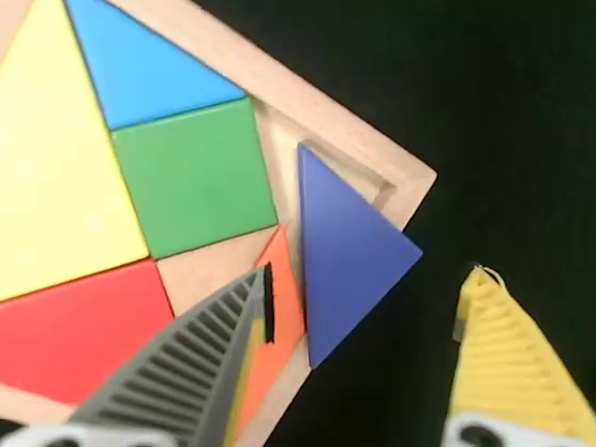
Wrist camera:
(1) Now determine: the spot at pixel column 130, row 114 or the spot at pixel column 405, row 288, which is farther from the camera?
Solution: the spot at pixel column 405, row 288
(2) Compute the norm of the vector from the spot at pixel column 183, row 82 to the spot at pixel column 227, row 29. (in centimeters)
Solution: 1.8 centimetres
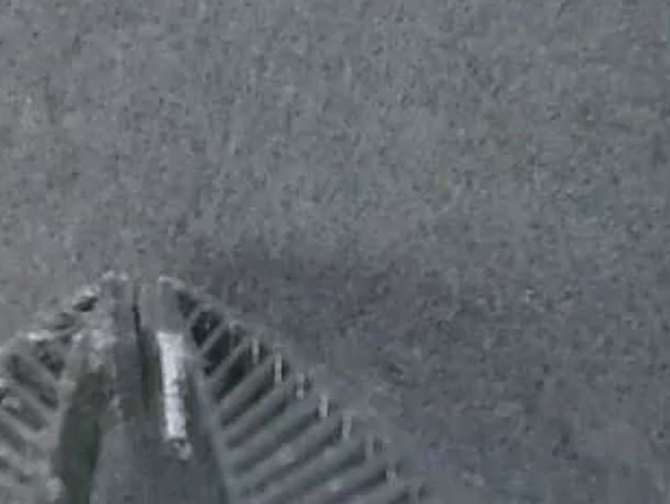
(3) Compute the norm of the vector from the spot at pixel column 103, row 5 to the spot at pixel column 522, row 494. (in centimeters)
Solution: 8.7 centimetres
